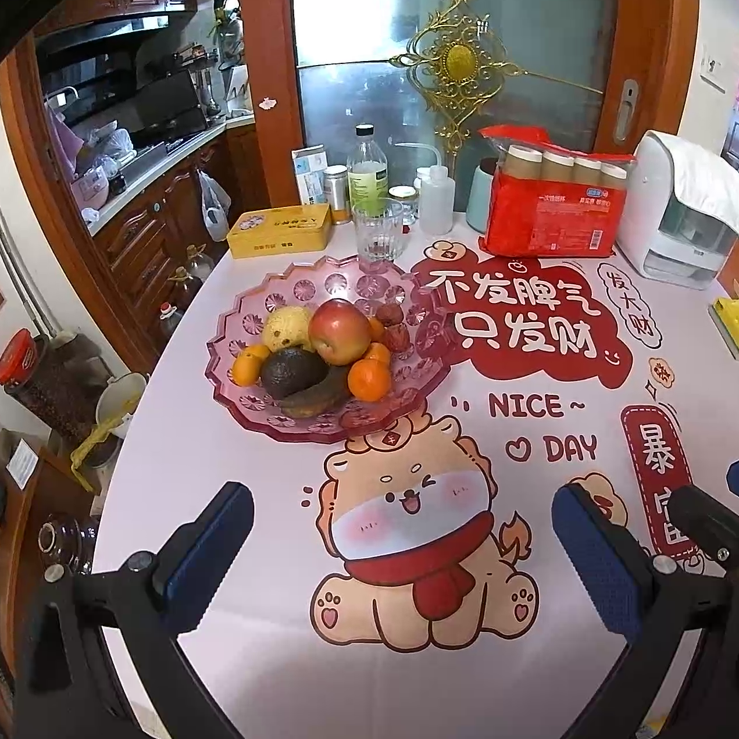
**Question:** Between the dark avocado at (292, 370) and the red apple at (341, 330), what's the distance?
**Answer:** 65 mm

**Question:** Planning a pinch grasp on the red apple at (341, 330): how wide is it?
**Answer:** 67 mm

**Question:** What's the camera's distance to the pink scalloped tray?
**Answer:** 380 mm

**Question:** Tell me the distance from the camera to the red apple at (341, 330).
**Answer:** 352 mm

